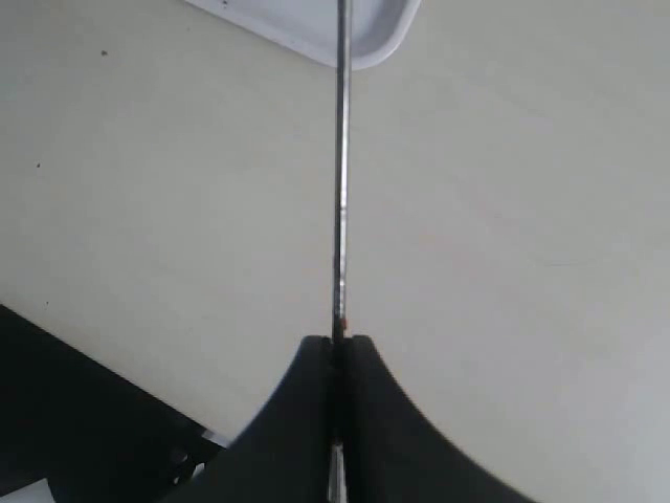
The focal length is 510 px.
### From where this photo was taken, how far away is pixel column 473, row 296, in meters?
0.296

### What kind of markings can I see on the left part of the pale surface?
A few small dark specks

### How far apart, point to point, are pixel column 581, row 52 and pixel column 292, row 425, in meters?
0.271

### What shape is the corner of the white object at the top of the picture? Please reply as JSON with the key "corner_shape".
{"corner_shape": "rounded"}

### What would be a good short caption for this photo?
Gripper and thin metal rod over a table

